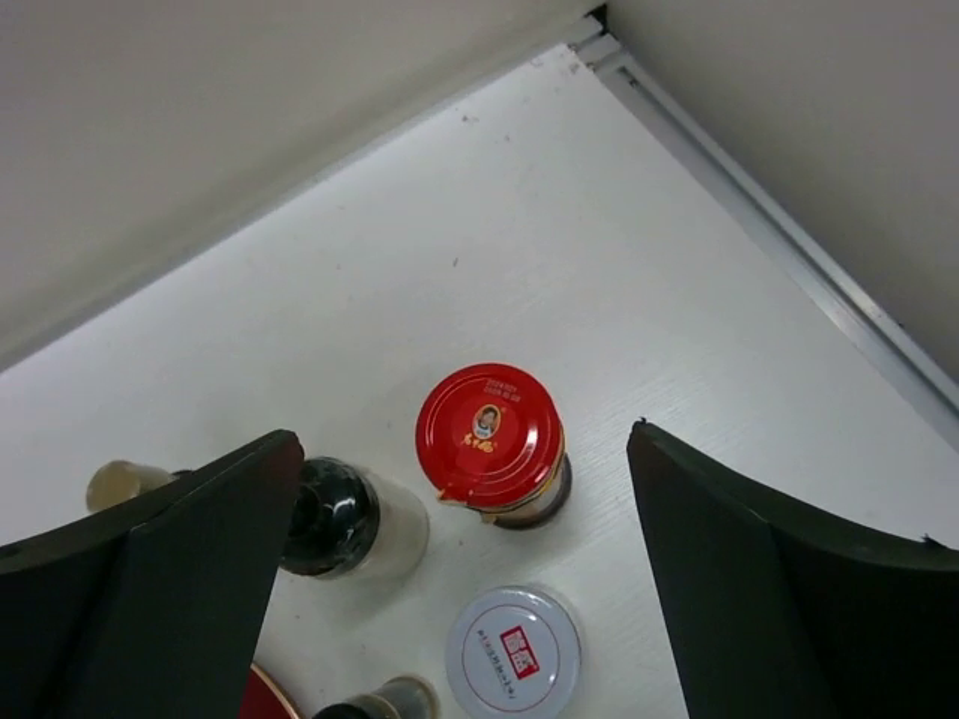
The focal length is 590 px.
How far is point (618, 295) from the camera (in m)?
0.423
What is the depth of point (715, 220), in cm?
43.1
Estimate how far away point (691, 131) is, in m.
0.473
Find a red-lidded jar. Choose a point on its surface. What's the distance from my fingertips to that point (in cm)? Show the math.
Where the fingertips would meet: pixel (462, 441), depth ≈ 14.9 cm
Red-lidded jar: pixel (490, 442), depth ≈ 25.9 cm
Forward = object depth - fingertip depth = 25.9 - 14.9 = 11.0 cm
Right of the fingertips ≈ 0.9 cm
Down from the fingertips ≈ 1.5 cm
Straight-line distance = sqrt(forward^2 + right^2 + down^2) = sqrt(11.0^2 + 0.9^2 + 1.5^2) = 11.1 cm
